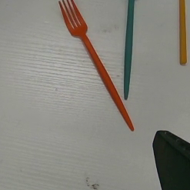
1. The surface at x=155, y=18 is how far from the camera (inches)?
14.9 inches
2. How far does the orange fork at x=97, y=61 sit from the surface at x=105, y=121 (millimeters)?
70 millimeters
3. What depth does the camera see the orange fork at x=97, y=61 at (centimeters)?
35.6 centimeters
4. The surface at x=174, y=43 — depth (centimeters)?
37.2 centimeters
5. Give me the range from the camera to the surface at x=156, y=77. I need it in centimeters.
36.1 centimeters
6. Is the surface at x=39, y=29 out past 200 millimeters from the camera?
Yes
